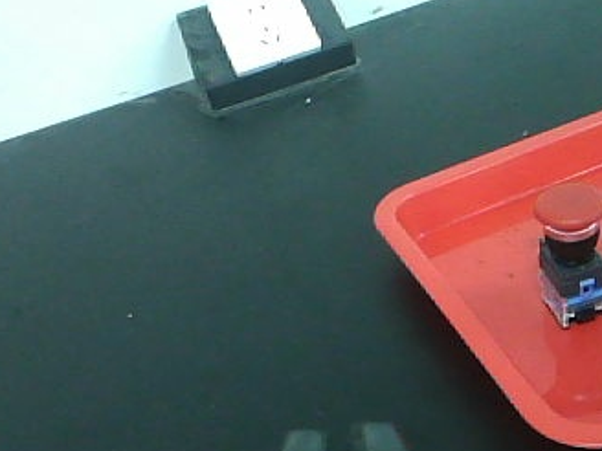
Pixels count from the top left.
**Now determine: the spot at pixel 287,87 or the tray at 461,312, which is farther from the camera?**
the spot at pixel 287,87

**Now determine: the spot at pixel 465,107 or the spot at pixel 133,120, which is farther from the camera?**
the spot at pixel 133,120

**Now determine: the spot at pixel 133,230 or the spot at pixel 268,70, which is farther from the camera?**
the spot at pixel 268,70

**Work out how far the spot at pixel 406,109 is from the camera's viewpoint. Measure in centimeters.**
roughly 77.8 cm

**what is distance of the spot at pixel 503,87 to the camera
Measure in centimeters.**
roughly 77.1 cm

**Distance, the tray at 461,312 to the spot at pixel 268,70? Measure in centimeters.**
roughly 41.6 cm

**Please give distance of the spot at pixel 503,87 from the spot at pixel 133,230. Measure in centimeters.**
roughly 33.2 cm

